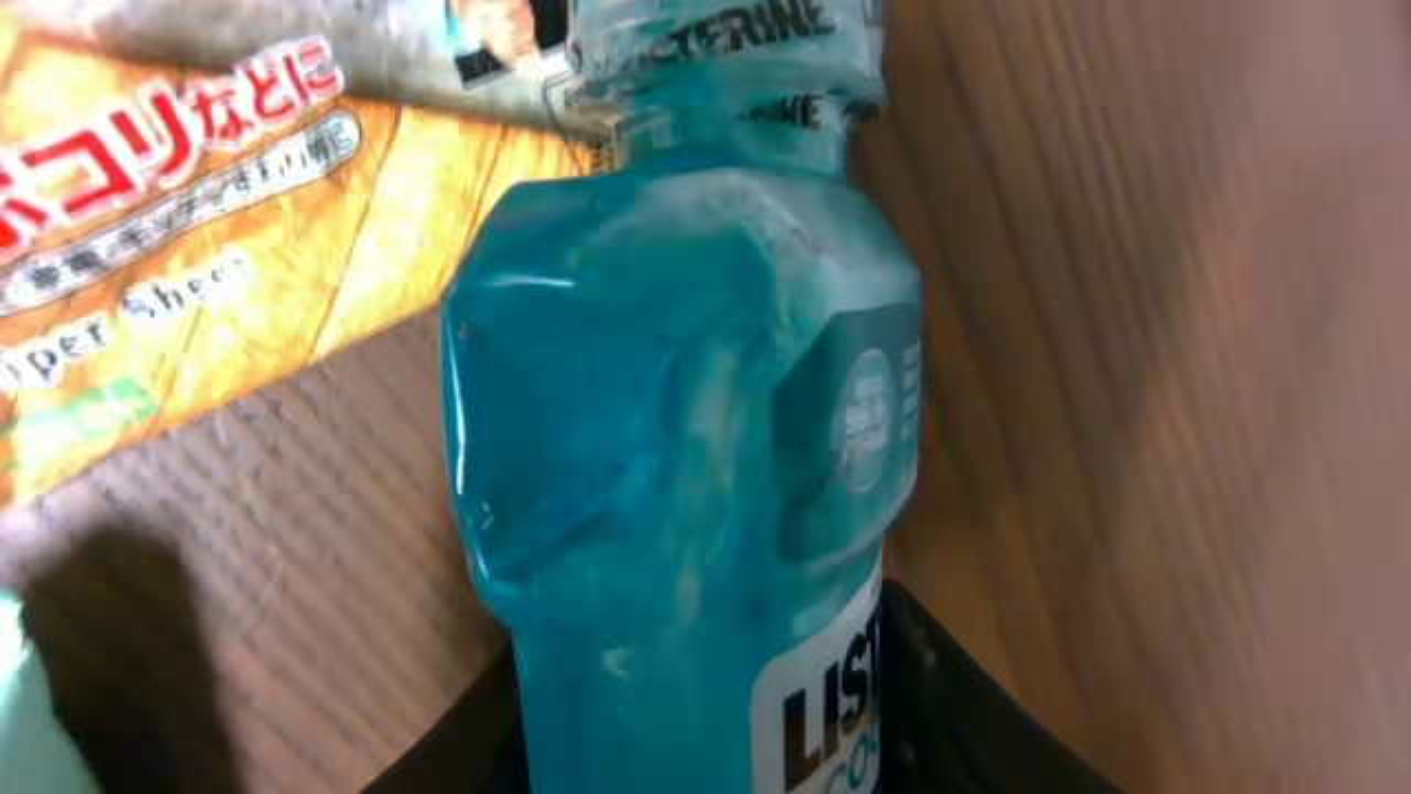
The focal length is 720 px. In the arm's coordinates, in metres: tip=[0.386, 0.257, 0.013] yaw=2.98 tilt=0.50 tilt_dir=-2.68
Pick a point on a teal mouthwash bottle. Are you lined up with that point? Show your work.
Teal mouthwash bottle: pixel (660, 442)
Spot straight below the gripper: (697, 656)
Gap right in the image ≈ -0.015 m
Gap up in the image ≈ 0.035 m
Image right, in the arm's axes = (cos(yaw), sin(yaw)) = (cos(2.98), sin(2.98)) = (-0.987, 0.161)
Image up, in the arm's axes = (-sin(yaw), cos(yaw)) = (-0.161, -0.987)
Move = gap right × image right + gap up × image up = -0.015 × (-0.987, 0.161) + 0.035 × (-0.161, -0.987) = (0.009, -0.037) m
New position = tip + move = (0.386, 0.257) + (0.009, -0.037) = (0.395, 0.220) m
Length of the move = √(0.009² + (-0.037)²) = 0.038 m
Lined up (within 0.02 m)? 0.038 ≥ 0.02, so no
